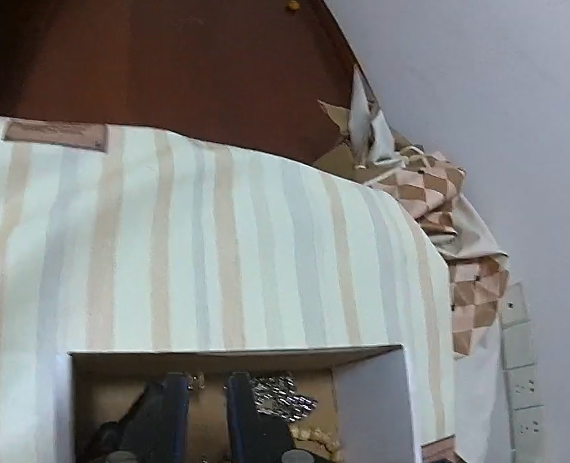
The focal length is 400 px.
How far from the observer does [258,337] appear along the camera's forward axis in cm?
24.4

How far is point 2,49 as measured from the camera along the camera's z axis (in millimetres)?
732

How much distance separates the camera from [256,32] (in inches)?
47.73

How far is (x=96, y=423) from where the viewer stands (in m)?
0.171

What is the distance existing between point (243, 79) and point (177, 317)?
3.160ft

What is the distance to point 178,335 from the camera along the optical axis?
219mm

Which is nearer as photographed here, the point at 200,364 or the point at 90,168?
the point at 200,364

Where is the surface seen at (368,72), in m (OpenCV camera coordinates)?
(0.295, -0.527, 1.228)

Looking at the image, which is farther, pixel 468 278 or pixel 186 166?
pixel 468 278

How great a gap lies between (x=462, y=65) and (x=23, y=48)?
3.636 ft

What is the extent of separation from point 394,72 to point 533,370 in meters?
0.888

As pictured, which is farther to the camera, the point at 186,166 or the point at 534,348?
the point at 534,348

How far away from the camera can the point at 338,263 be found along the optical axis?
0.301 meters

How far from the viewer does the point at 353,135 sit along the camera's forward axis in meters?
0.804

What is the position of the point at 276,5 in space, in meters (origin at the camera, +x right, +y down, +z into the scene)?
(0.010, -0.893, 1.380)

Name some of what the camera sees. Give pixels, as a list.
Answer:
- small clasp [198, 380]

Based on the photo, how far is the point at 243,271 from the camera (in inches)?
10.20

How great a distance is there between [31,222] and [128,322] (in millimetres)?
83
